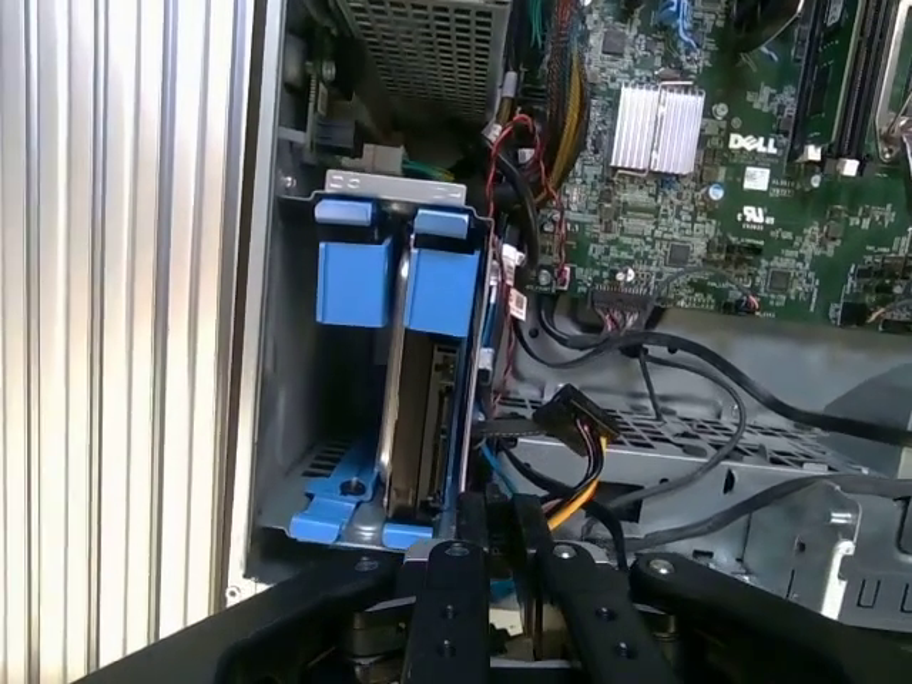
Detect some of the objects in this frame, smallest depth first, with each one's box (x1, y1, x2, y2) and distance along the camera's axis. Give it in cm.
1. black cable: [500, 445, 628, 571], 22.2 cm
2. black cable: [627, 475, 912, 551], 22.9 cm
3. black cable: [484, 138, 540, 269], 23.7 cm
4. black cable: [608, 356, 747, 510], 24.4 cm
5. silver heatsink: [610, 84, 704, 175], 29.8 cm
6. black cable: [643, 265, 755, 325], 30.6 cm
7. green motherboard: [532, 0, 912, 325], 31.1 cm
8. black cable: [534, 295, 606, 351], 31.9 cm
9. corrugated metal panel: [0, 0, 254, 684], 33.0 cm

